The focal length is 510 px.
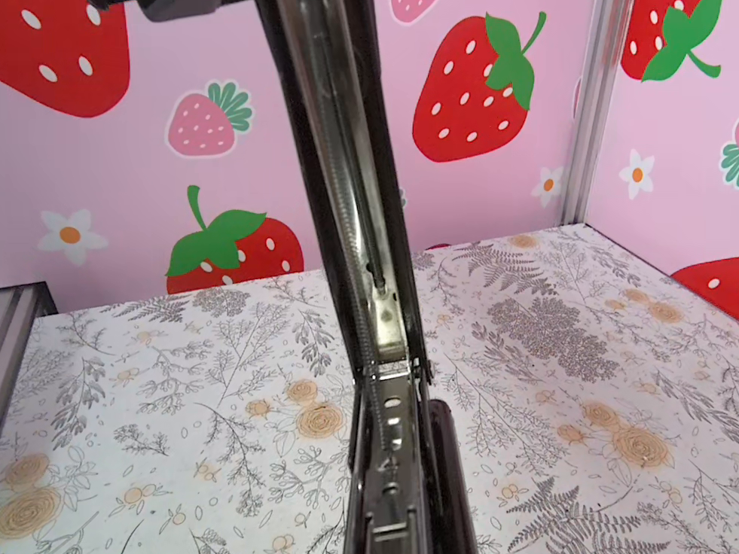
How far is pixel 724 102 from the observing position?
55.5cm

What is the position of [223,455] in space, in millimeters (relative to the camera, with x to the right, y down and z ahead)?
(-110, 130, 399)

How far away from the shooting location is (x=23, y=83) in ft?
1.770

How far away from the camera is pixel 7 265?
602mm

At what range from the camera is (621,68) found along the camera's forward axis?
691mm

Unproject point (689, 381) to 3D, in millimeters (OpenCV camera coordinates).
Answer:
(309, 94, 446)

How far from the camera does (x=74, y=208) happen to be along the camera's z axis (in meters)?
0.597

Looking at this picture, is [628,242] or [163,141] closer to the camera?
[163,141]

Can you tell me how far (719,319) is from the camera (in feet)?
1.740

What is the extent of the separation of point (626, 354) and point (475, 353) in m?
0.154

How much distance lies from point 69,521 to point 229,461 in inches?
4.07

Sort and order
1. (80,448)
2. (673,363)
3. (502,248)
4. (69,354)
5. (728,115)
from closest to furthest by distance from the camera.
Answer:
(80,448), (673,363), (69,354), (728,115), (502,248)

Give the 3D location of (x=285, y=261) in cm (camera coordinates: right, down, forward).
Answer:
(-10.6, -1.7, 69.5)

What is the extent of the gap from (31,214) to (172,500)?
0.371 meters

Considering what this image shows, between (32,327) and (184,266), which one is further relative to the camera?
(184,266)

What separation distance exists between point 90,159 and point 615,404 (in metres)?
0.577

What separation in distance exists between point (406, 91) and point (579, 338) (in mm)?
356

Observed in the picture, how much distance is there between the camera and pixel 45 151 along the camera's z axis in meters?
0.568

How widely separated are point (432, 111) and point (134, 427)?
0.483 meters

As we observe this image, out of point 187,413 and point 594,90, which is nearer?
point 187,413

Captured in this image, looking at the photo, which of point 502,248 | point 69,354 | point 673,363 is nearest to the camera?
point 673,363

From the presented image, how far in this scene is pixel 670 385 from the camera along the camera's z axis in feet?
1.448

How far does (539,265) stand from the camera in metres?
0.643
